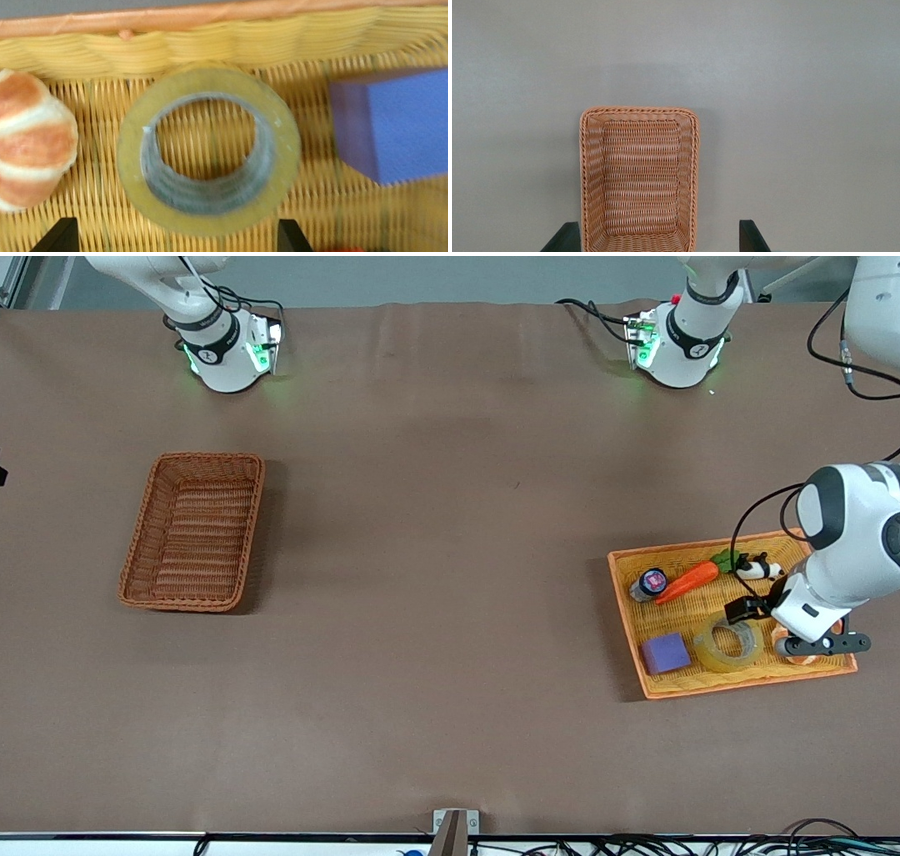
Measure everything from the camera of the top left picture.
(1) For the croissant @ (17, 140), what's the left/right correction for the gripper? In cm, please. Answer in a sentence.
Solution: Relative to the jaws, the side-to-side position of the croissant @ (17, 140) is 10.5 cm left.
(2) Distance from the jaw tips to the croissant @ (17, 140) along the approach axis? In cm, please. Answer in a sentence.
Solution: Along where the gripper points, the separation between its tips and the croissant @ (17, 140) is 5.4 cm.
